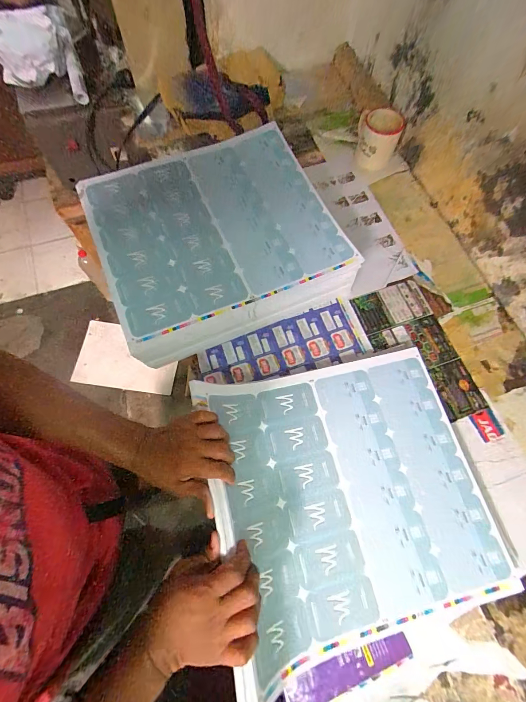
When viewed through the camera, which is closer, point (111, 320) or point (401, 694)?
point (401, 694)

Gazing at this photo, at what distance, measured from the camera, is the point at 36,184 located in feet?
5.80

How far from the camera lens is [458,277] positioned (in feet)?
2.04

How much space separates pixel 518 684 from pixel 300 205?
76.7 cm

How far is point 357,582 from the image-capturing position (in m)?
0.41

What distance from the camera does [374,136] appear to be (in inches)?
25.48

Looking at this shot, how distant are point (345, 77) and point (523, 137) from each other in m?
0.50

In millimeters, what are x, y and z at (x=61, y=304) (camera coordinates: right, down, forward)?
(-994, -229, 1524)

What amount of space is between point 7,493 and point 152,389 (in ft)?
3.83

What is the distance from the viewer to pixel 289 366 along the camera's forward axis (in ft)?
1.81

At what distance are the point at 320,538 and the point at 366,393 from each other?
0.23 m

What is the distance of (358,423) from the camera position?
19.53 inches

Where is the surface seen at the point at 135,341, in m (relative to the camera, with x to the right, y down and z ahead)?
(-0.192, -0.015, 0.463)

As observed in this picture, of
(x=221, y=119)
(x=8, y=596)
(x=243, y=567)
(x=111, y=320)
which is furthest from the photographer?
(x=111, y=320)

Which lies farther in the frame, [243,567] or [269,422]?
[269,422]

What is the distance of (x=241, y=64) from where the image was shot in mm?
758

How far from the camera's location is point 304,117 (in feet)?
2.47

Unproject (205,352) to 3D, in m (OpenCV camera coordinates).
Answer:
(-0.104, 0.003, 0.556)

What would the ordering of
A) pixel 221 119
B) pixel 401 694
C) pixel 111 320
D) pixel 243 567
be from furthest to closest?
pixel 111 320, pixel 221 119, pixel 401 694, pixel 243 567

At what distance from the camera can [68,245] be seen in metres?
1.73

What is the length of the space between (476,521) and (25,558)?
55.2 cm

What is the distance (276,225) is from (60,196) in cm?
82.6

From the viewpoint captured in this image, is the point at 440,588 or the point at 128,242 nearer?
the point at 440,588
